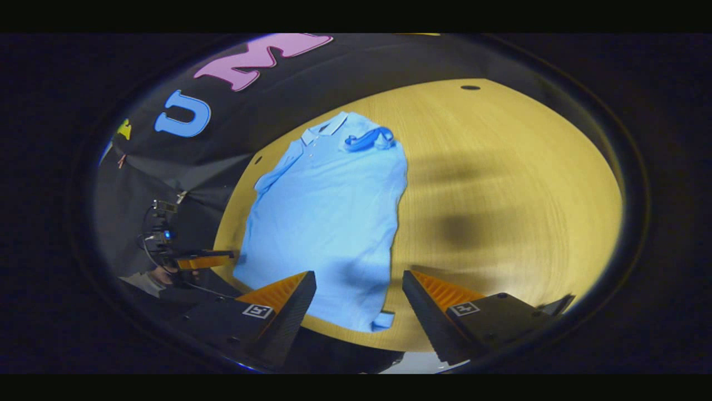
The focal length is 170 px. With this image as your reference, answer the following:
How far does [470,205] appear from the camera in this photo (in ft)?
0.59

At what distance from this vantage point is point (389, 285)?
193 mm

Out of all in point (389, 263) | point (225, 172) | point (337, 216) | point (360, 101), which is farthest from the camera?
point (225, 172)

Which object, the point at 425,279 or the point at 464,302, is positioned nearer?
the point at 464,302

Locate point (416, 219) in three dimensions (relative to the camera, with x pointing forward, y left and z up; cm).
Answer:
(21.2, -7.9, -0.8)

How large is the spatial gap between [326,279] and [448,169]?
0.26 metres

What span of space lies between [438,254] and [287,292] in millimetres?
169

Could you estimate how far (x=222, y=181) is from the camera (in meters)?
0.64

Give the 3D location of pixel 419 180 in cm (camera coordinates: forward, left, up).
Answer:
(23.0, -9.3, 5.6)

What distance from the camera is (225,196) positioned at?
701 millimetres

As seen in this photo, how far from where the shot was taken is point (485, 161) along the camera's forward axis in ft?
0.60

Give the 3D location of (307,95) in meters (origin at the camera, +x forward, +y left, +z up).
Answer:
(0.427, 0.177, 0.483)

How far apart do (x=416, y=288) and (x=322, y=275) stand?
0.556 ft

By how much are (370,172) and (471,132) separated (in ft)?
0.71

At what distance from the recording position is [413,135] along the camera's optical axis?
266 millimetres

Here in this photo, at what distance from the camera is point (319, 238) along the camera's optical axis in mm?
275

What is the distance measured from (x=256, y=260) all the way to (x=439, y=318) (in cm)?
40.1

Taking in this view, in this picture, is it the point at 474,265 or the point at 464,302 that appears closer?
the point at 464,302

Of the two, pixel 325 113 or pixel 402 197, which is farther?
pixel 325 113

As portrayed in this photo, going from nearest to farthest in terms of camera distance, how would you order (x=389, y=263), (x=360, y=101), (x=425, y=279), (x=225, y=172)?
(x=425, y=279)
(x=389, y=263)
(x=360, y=101)
(x=225, y=172)

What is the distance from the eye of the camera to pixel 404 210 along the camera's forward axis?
226 millimetres

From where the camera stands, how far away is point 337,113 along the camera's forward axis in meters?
0.47

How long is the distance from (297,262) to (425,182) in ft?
0.84
